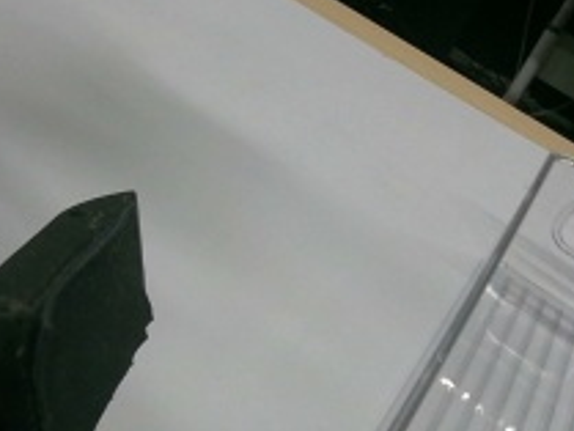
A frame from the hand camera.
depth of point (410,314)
27.9 cm.

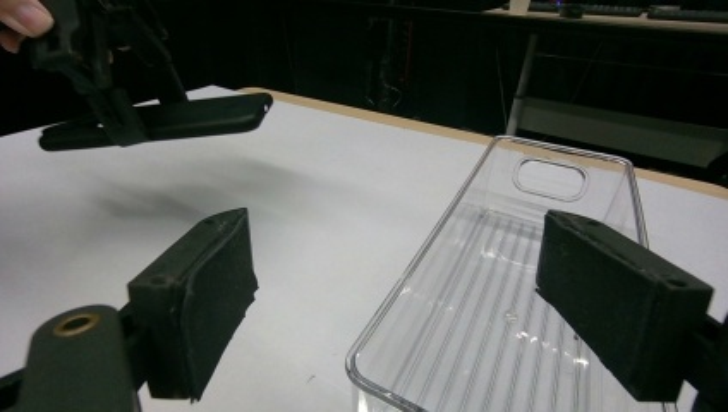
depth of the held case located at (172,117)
28.0 cm.

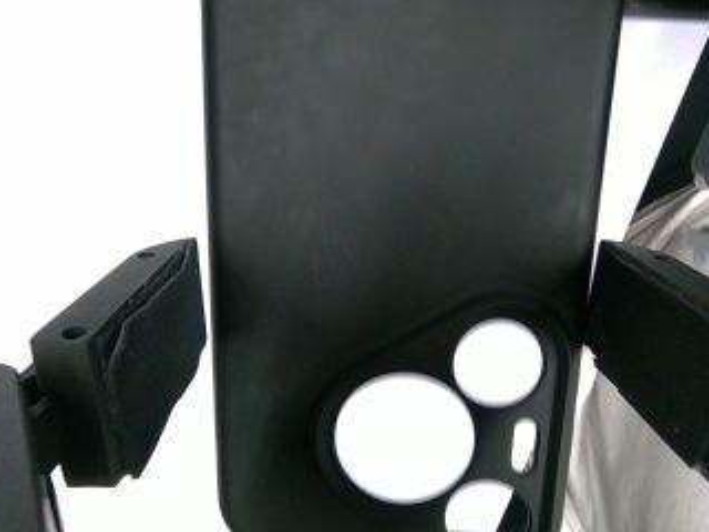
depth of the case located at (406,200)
7.7 cm.

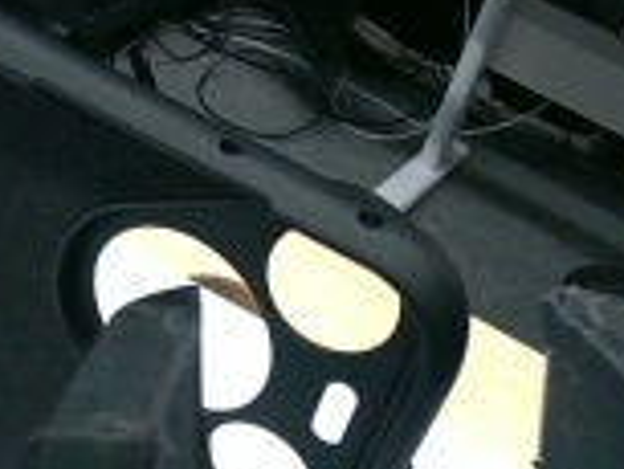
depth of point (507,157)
187.9 cm.

